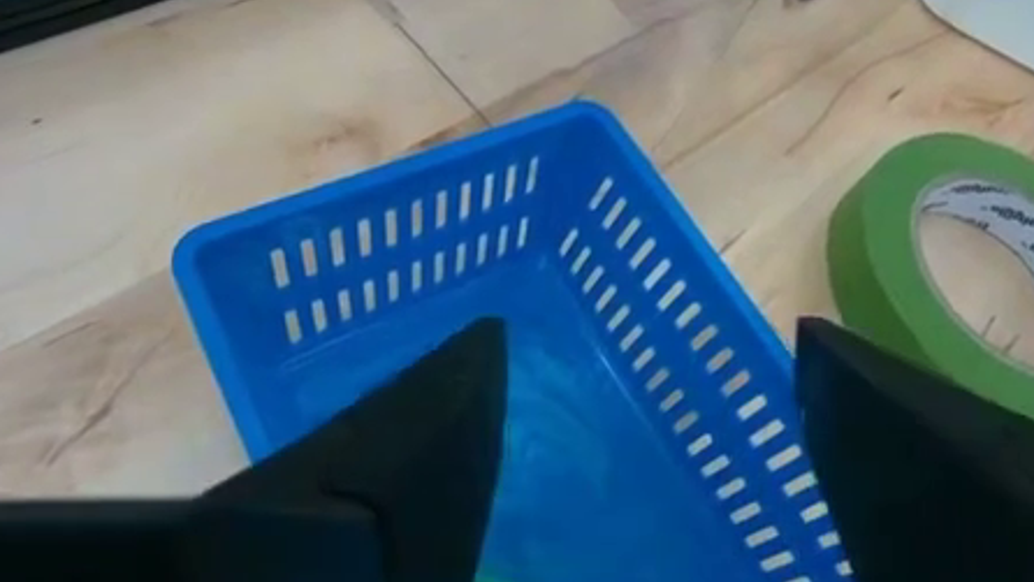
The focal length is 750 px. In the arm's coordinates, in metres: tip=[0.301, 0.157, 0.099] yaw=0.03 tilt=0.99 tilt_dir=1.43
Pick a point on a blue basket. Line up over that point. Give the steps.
Blue basket: pixel (661, 522)
Spot straight below the gripper: (522, 526)
Error right in the picture: about 0.038 m
Error up in the picture: about 0.003 m
Picture right, in the arm's axes = (cos(yaw), sin(yaw)) = (cos(0.03), sin(0.03)) = (1.000, 0.030)
Picture up, in the arm's axes = (-sin(yaw), cos(yaw)) = (-0.030, 1.000)
Move = error right * picture right + error up * picture up = 0.038 * (1.000, 0.030) + 0.003 * (-0.030, 1.000) = (0.038, 0.004) m
Target = tip + move = (0.301, 0.157) + (0.038, 0.004) = (0.339, 0.161) m
Length of the move = sqrt(0.038^2 + 0.004^2) = 0.038 m
Already lined up (within 0.02 m)? 0.038 >= 0.02, so no
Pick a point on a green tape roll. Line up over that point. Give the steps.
Green tape roll: pixel (949, 175)
Spot straight below the gripper: (522, 526)
Error right in the picture: about 0.152 m
Error up in the picture: about 0.129 m
Picture right, in the arm's axes = (cos(yaw), sin(yaw)) = (cos(0.03), sin(0.03)) = (1.000, 0.030)
Picture up, in the arm's axes = (-sin(yaw), cos(yaw)) = (-0.030, 1.000)
Move = error right * picture right + error up * picture up = 0.152 * (1.000, 0.030) + 0.129 * (-0.030, 1.000) = (0.148, 0.134) m
Target = tip + move = (0.301, 0.157) + (0.148, 0.134) = (0.449, 0.291) m
Length of the move = sqrt(0.148^2 + 0.134^2) = 0.200 m
Already lined up (within 0.02 m)? 0.200 >= 0.02, so no
